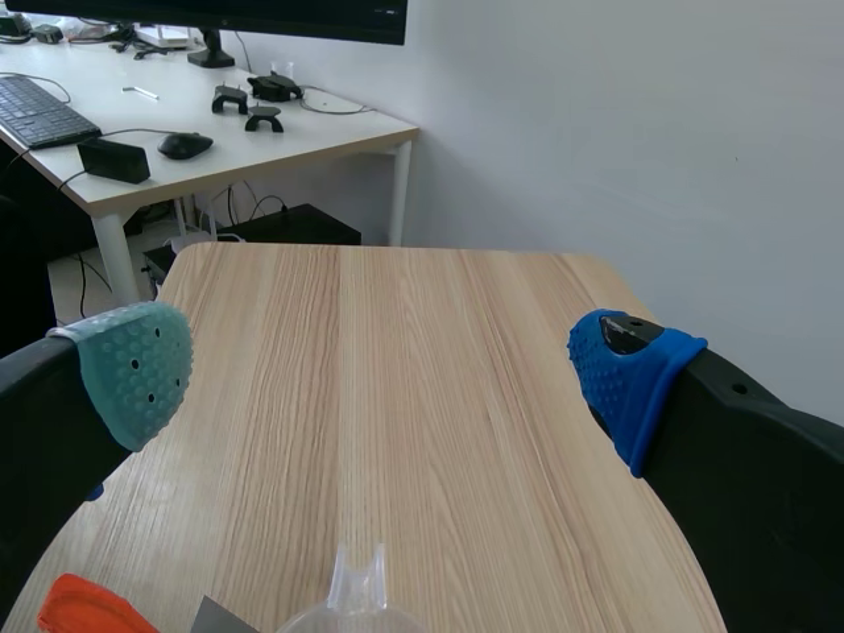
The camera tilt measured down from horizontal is 37°.
